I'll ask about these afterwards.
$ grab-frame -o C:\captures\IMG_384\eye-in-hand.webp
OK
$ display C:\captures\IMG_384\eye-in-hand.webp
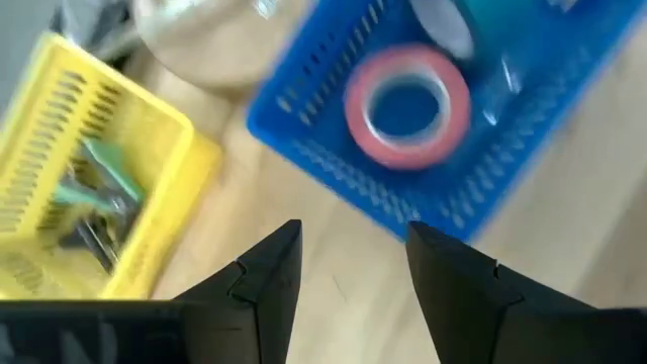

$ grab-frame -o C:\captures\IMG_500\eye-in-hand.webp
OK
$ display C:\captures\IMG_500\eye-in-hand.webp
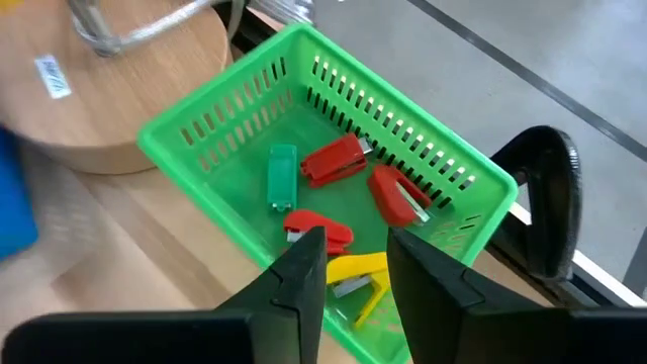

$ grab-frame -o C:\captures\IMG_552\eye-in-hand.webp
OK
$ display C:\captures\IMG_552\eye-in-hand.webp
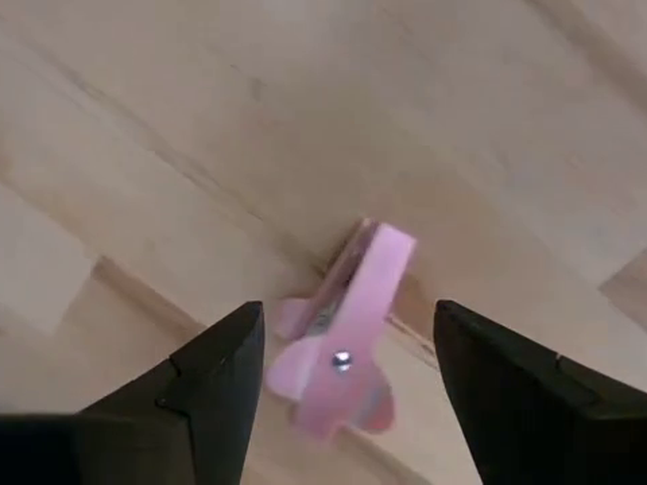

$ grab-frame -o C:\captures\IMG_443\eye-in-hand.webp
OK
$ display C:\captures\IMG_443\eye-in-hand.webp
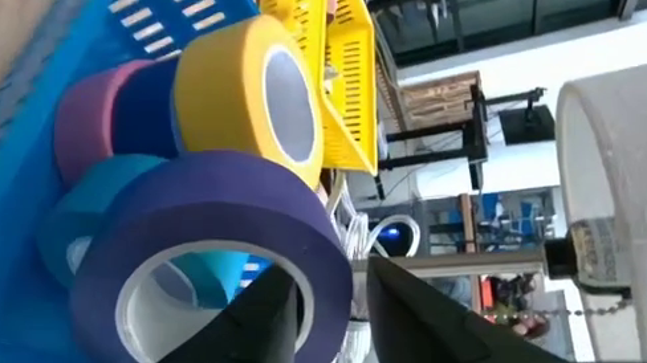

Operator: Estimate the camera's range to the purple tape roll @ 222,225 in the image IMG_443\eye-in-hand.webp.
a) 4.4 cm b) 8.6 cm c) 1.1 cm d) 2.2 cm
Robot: b
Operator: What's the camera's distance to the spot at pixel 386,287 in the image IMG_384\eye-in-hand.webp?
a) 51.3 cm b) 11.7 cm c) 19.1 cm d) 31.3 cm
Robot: c
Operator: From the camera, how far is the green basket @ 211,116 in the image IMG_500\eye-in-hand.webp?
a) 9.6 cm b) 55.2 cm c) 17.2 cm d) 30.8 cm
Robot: c
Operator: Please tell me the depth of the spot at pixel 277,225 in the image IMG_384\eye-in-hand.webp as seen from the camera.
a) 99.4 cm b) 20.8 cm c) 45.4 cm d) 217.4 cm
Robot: b
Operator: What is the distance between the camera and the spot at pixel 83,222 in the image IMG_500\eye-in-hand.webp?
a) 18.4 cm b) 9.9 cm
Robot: a
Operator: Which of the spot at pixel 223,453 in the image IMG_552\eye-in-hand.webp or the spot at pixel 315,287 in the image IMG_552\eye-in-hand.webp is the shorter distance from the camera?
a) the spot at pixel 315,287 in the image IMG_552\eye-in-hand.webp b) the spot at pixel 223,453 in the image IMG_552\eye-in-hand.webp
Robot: b
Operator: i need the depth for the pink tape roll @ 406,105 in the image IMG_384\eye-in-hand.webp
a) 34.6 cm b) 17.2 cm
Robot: b
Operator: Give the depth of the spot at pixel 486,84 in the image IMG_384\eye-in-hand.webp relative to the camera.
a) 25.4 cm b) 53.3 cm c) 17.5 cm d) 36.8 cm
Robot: c
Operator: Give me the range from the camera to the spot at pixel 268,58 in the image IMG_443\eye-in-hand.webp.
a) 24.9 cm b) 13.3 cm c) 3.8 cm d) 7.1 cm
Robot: b
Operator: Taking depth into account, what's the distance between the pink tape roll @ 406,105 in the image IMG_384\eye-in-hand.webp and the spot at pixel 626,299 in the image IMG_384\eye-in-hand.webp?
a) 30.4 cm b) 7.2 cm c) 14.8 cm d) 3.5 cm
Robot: c
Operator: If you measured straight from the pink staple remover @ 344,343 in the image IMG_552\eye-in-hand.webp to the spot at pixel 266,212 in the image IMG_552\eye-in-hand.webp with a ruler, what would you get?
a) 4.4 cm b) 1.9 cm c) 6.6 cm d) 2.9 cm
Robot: a
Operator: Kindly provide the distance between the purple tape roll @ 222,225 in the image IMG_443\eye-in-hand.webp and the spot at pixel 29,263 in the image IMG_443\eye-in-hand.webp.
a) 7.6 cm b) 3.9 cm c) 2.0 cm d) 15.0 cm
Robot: a
